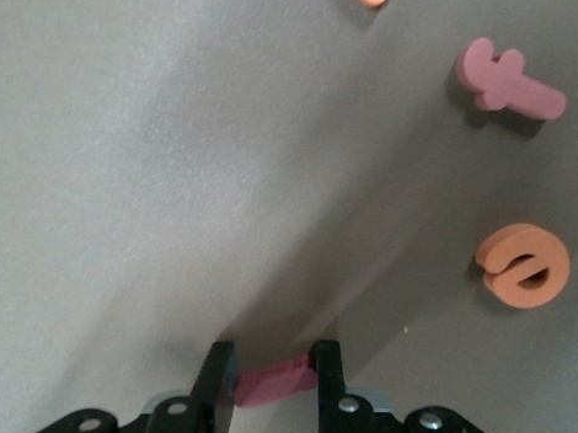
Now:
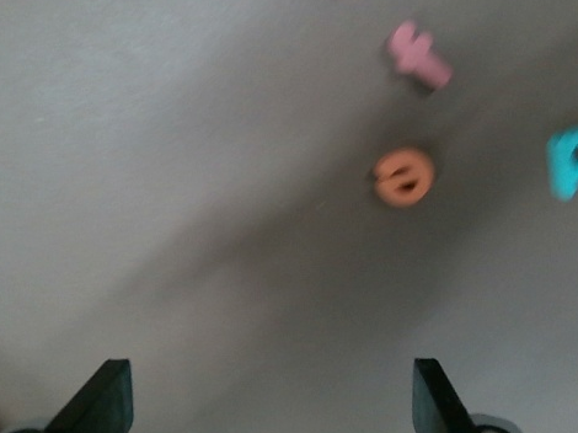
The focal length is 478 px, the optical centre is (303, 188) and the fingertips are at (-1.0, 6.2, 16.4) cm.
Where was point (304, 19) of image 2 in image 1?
[322, 69]
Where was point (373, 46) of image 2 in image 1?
[434, 83]
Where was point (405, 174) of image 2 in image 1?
[529, 259]
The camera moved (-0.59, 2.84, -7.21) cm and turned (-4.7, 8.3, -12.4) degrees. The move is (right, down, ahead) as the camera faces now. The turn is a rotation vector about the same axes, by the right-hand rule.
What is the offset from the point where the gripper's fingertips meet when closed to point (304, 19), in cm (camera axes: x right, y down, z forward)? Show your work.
Match in image 1: (322, 69)
Lens distortion: small
Corrected for the turn = (322, 69) rotated by (4.7, -8.3, 12.4) degrees = (283, 26)
Parallax in x = 283 - 304 = -21 px
Pixels from centre = 283 - 303 = -20 px
Depth = (focal length * move right - pixels from centre * move ahead) / parallax = (478 * (-0.59) - (-20) * (-7.21)) / (-21) = (-282.02 - 144.2) / (-21) = -426.22 / (-21) = 20.3 cm
Right of the camera = (x - centre x) * depth / focal length = (304 - 303) * 20.3 / 478 = 0.0 cm
Down from the camera = (y - centre y) * depth / focal length = (19 - 188) * 20.3 / 478 = -7.2 cm
From the fingertips = (right, down, depth) - fingertips = (0.0, -7.2, 20.3) - (-1.0, 6.2, 16.4) = (1.0, -13.4, 3.9) cm
Would the fingertips close on that exact spot? no
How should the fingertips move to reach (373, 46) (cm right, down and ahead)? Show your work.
Match in image 1: (434, 83)
Lens distortion: small
Corrected for the turn = (434, 83) rotated by (4.7, -8.3, 12.4) degrees = (387, 68)
Parallax in y = 68 - 46 = 22 px
Pixels from centre = 68 - 188 = -120 px
Depth = (focal length * move down - pixels from centre * move ahead) / parallax = (478 * 2.84 - (-120) * (-7.21)) / 22 = (1357.52 - 865.2) / 22 = 492.32 / 22 = 22.4 cm
Right of the camera = (x - centre x) * depth / focal length = (373 - 303) * 22.4 / 478 = 3.3 cm
Down from the camera = (y - centre y) * depth / focal length = (46 - 188) * 22.4 / 478 = -6.7 cm
From the fingertips = (right, down, depth) - fingertips = (3.3, -6.7, 22.4) - (-1.0, 6.2, 16.4) = (4.3, -12.9, 6.0) cm
Would the fingertips close on that exact spot? no
